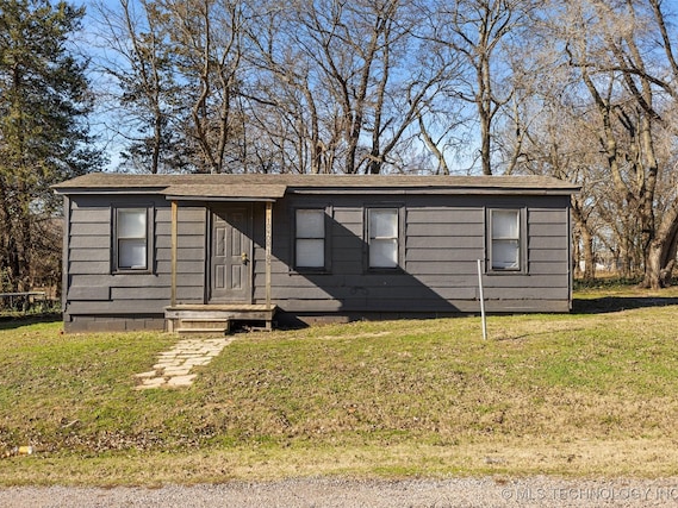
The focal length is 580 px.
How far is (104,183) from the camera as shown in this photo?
36.3ft

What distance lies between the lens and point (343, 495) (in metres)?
3.70

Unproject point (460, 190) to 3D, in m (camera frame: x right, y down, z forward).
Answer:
(2.33, -1.21, 11.09)

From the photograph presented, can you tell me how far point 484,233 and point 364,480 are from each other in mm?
7889

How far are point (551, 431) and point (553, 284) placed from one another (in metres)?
6.43

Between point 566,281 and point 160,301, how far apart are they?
7.80 metres

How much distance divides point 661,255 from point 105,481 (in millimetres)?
18840

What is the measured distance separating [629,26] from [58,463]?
17.5 meters

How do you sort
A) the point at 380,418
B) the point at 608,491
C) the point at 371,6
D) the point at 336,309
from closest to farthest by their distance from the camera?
the point at 608,491
the point at 380,418
the point at 336,309
the point at 371,6

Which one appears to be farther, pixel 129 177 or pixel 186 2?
pixel 186 2

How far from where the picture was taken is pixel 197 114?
2087 centimetres

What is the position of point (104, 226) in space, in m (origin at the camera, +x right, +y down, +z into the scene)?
(-4.46, -0.52, 10.99)

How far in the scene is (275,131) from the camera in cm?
2502

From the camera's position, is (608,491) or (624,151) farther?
(624,151)

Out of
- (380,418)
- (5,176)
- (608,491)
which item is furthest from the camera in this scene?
(5,176)

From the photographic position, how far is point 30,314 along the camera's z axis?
15419 millimetres

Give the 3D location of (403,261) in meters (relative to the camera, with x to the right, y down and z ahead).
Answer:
(1.24, 0.14, 11.12)

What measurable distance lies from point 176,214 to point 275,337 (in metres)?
3.17

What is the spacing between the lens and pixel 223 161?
2423 cm

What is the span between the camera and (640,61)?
57.7ft

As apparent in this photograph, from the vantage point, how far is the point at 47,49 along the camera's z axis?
63.4ft

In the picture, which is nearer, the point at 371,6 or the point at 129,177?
the point at 129,177

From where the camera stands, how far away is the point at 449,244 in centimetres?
1118
